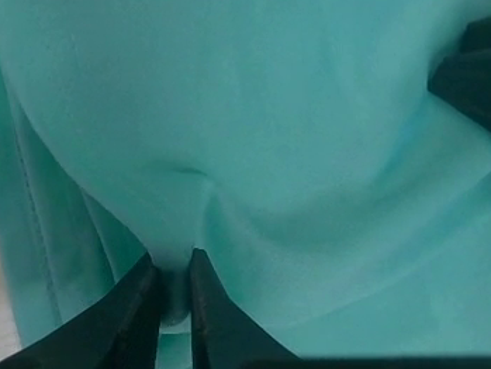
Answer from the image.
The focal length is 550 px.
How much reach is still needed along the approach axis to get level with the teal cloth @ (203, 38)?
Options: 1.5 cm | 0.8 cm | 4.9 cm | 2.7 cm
4.9 cm
